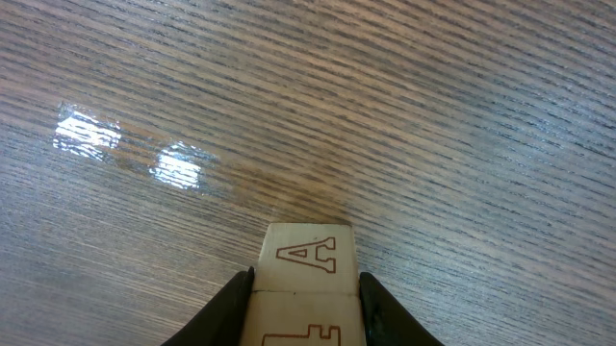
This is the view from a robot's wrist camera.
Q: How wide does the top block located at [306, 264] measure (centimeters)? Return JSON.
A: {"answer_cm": 2.9}
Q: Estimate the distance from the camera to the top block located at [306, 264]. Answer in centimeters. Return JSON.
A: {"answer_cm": 9.1}
